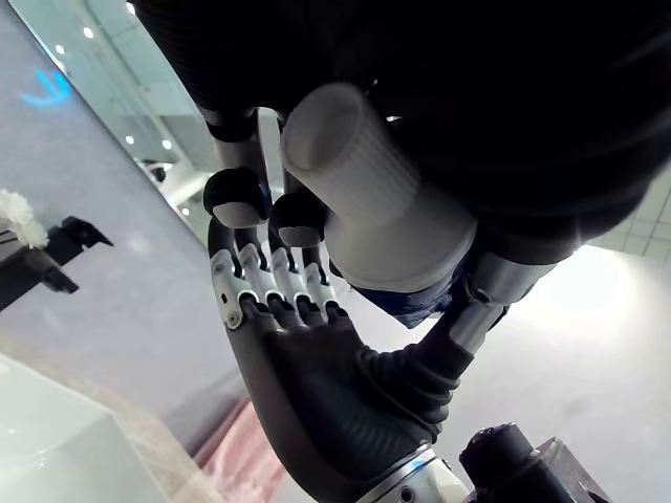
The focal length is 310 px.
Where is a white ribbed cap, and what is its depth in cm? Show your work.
Pixel: (339, 146)
Edge pixels: (302, 101), (391, 220)
Size in the image = √((391 − 302)² + (220 − 101)²) = 149 px
True size ≈ 3.1 cm
Depth = focal length × true size / size in the image = 310 × 3.1 / 149 = 6.4 cm
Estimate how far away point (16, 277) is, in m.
0.37
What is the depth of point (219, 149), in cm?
11.4
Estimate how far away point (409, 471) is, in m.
0.11
